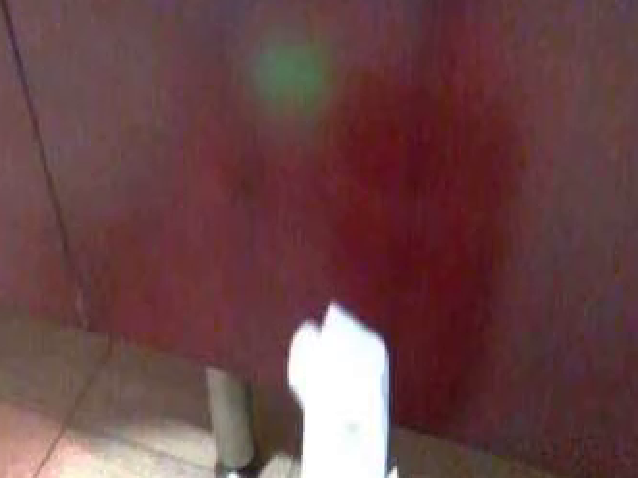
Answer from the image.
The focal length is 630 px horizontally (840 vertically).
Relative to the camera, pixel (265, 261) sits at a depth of 51.6 centimeters.
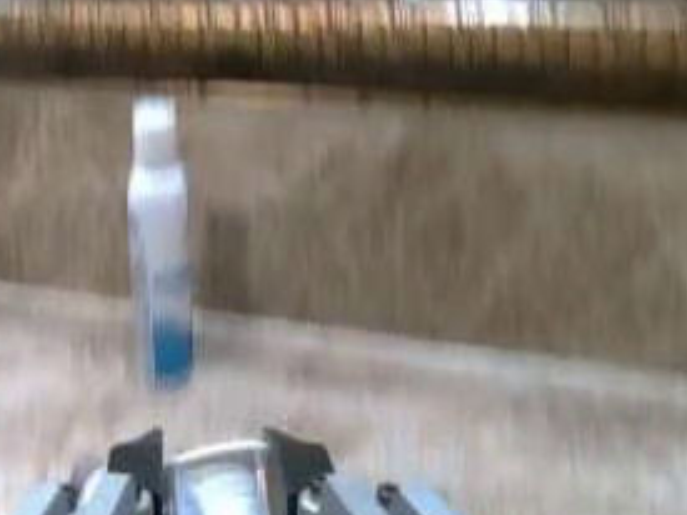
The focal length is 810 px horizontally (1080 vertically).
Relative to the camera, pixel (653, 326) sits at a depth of 54.9 centimeters.
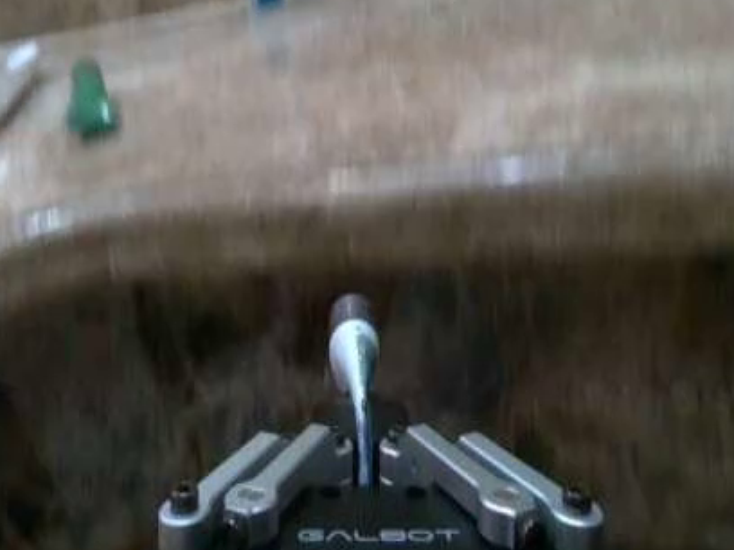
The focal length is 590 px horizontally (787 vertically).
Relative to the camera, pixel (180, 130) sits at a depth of 36.9 centimeters.
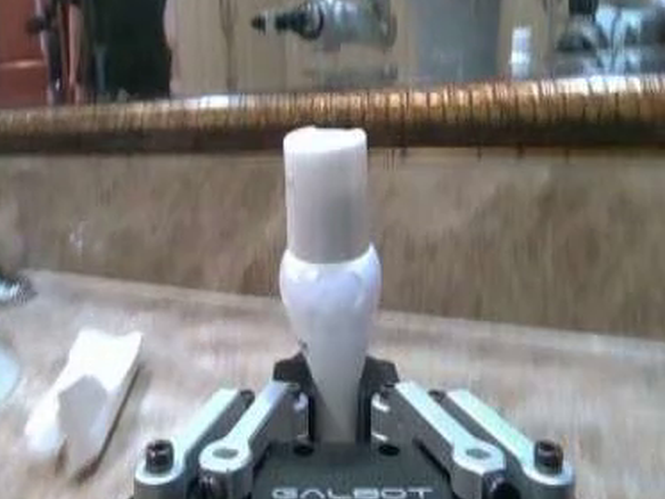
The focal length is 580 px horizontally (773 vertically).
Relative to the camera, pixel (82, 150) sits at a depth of 72.5 centimeters.
